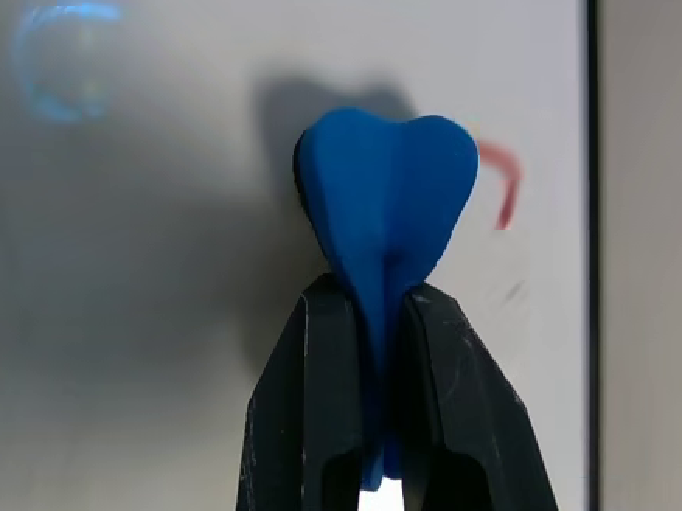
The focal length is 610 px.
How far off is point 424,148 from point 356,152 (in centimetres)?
1.4

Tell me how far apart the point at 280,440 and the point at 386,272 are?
1.80 inches

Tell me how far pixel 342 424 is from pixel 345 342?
0.018 m

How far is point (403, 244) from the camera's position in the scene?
0.117m

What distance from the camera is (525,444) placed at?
0.270 feet

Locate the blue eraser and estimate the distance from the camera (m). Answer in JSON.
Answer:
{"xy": [390, 202], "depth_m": 0.117}

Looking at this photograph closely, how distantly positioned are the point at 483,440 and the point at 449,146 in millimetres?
62

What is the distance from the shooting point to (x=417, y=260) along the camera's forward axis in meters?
0.118

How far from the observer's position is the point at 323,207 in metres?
0.114

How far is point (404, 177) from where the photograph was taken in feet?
0.388

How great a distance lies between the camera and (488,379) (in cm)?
9.2

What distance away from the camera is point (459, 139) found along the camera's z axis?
12.4 centimetres

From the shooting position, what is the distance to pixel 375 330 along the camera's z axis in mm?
112

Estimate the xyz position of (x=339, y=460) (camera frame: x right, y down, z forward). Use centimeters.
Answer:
(0.0, 2.6, 7.8)

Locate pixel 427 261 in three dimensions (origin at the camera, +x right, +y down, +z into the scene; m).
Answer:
(0.017, 0.001, 0.118)
